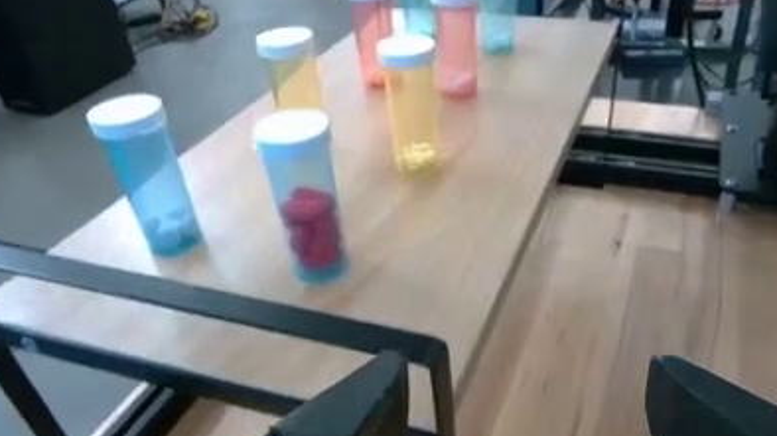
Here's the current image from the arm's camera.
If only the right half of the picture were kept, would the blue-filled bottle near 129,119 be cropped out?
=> Yes.
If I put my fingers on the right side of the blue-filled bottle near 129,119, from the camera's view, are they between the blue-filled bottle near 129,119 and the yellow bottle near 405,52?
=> Yes.
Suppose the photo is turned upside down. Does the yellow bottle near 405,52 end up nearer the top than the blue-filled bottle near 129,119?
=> No.
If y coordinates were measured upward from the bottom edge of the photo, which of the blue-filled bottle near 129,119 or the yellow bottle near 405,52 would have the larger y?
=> The yellow bottle.
